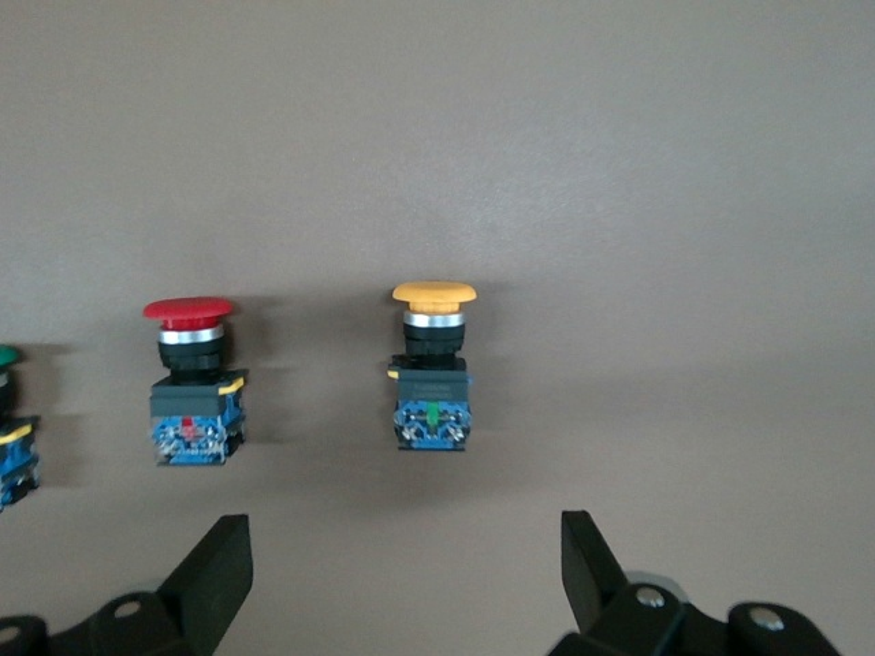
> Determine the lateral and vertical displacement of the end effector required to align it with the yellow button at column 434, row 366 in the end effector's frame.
It's 0.9 cm right and 3.1 cm up in the gripper's frame.
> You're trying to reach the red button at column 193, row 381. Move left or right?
For the red button at column 193, row 381, it's left.
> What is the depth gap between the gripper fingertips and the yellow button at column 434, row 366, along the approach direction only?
9.5 cm from the fingertips.
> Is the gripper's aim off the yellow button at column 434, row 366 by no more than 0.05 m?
yes
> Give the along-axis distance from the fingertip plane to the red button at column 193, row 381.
About 9.3 cm, forward only.
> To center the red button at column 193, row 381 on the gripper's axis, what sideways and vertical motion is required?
In the gripper frame, pointing the fingers straight at the red button at column 193, row 381 calls for a shift of 10.7 cm left and 2.4 cm up.
